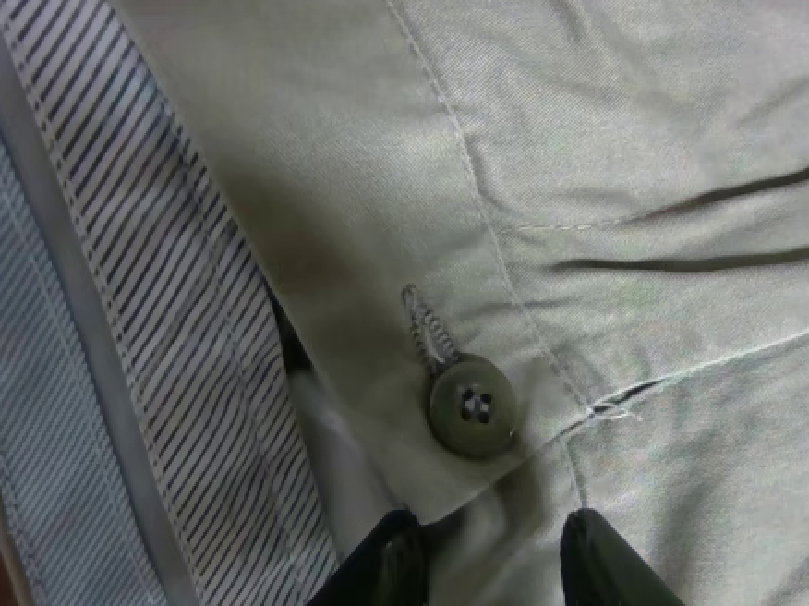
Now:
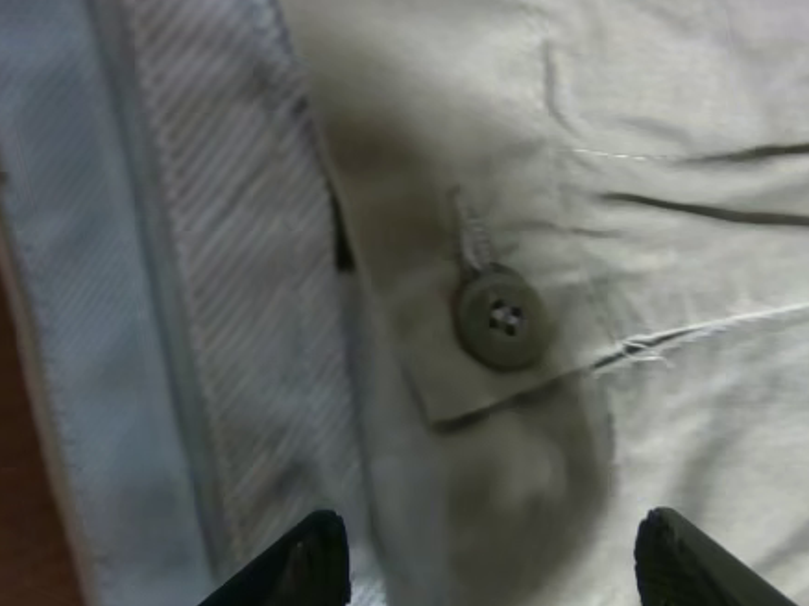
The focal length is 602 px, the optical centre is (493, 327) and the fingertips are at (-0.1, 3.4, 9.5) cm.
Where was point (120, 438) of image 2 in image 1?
[95, 572]
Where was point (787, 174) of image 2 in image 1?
[737, 216]
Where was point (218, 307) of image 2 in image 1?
[174, 431]
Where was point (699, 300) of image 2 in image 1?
[662, 351]
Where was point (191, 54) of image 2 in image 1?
[120, 195]
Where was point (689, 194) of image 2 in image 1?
[640, 251]
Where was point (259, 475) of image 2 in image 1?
[236, 584]
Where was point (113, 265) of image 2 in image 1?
[63, 405]
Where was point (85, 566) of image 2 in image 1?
out of view
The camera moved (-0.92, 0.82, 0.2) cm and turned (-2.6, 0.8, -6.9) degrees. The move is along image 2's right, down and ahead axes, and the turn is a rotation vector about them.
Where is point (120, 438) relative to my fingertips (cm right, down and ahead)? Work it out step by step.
Same point in image 1: (95, 572)
Lens distortion: small
Corrected for the turn = (95, 572) rotated by (2.6, -0.8, 6.9) degrees = (64, 494)
Disparity in x = 64 - 120 = -56 px
Pixels from centre = 64 - 493 = -429 px
Depth = (focal length * move right - pixels from centre * move ahead) / disparity = (602 * (-0.92) - (-429) * 0.2) / (-56) = (-553.84 - (-85.8)) / (-56) = -468.04 / (-56) = 8.4 cm
Right of the camera = (x - centre x) * depth / focal length = (120 - 493) * 8.4 / 602 = -5.2 cm
Down from the camera = (y - centre y) * depth / focal length = (438 - 327) * 8.4 / 602 = 1.5 cm
Offset = (right, down, depth) - fingertips = (-5.2, 1.5, 8.4) - (-0.1, 3.4, 9.5) = (-5.1, -1.9, -1.1) cm
Would the fingertips close on that exact spot? no
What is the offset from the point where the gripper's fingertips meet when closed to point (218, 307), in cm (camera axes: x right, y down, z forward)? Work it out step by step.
Same point in image 1: (174, 431)
Lens distortion: small
Corrected for the turn = (174, 431) rotated by (2.6, -0.8, 6.9) degrees = (156, 364)
Disparity in x = 156 - 218 = -62 px
Pixels from centre = 156 - 493 = -337 px
Depth = (focal length * move right - pixels from centre * move ahead) / disparity = (602 * (-0.92) - (-337) * 0.2) / (-62) = (-553.84 - (-67.4)) / (-62) = -486.44 / (-62) = 7.8 cm
Right of the camera = (x - centre x) * depth / focal length = (218 - 493) * 7.8 / 602 = -3.6 cm
Down from the camera = (y - centre y) * depth / focal length = (307 - 327) * 7.8 / 602 = -0.3 cm
Offset = (right, down, depth) - fingertips = (-3.6, -0.3, 7.8) - (-0.1, 3.4, 9.5) = (-3.5, -3.7, -1.7) cm
Would the fingertips close on that exact spot? no
